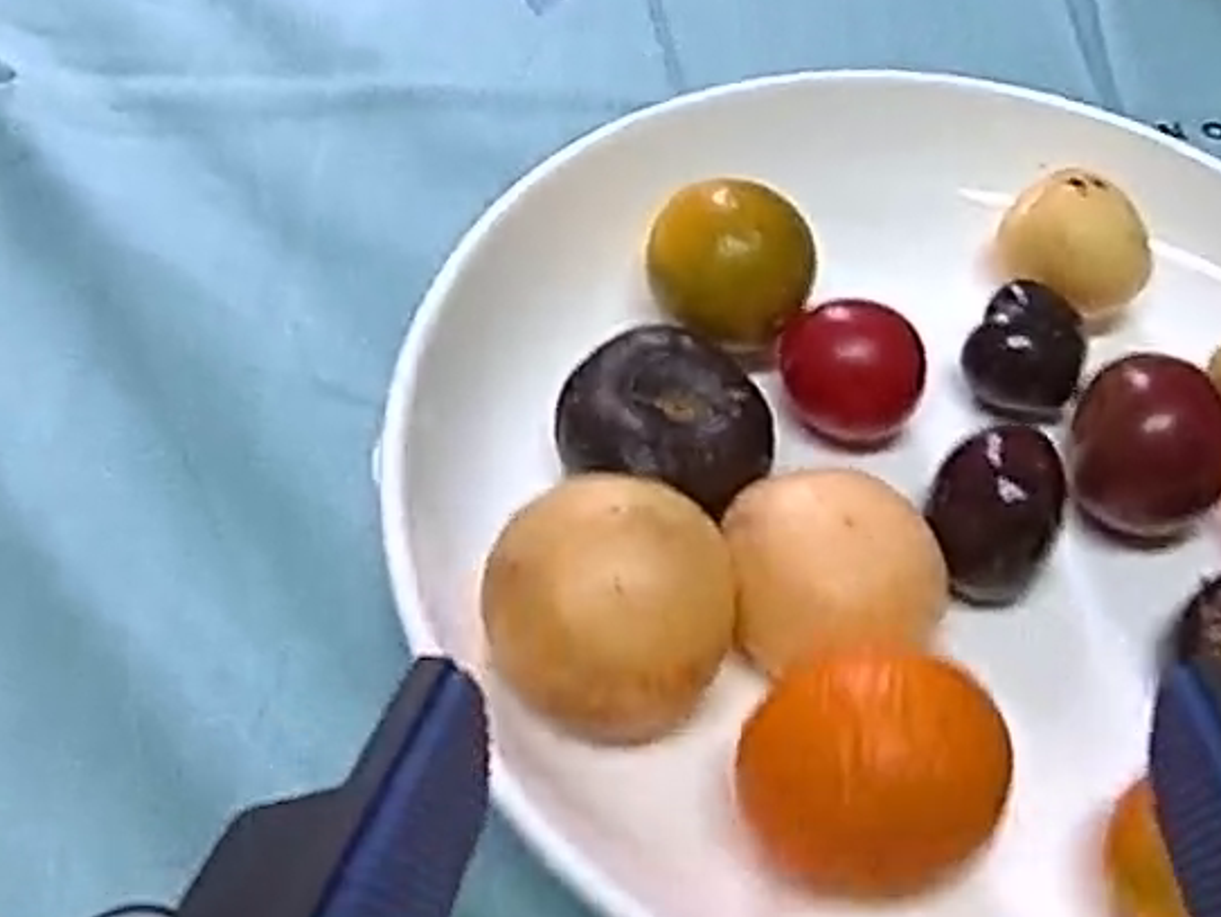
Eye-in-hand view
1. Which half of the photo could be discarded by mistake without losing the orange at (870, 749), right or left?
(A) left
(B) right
A
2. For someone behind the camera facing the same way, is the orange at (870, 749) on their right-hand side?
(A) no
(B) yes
B
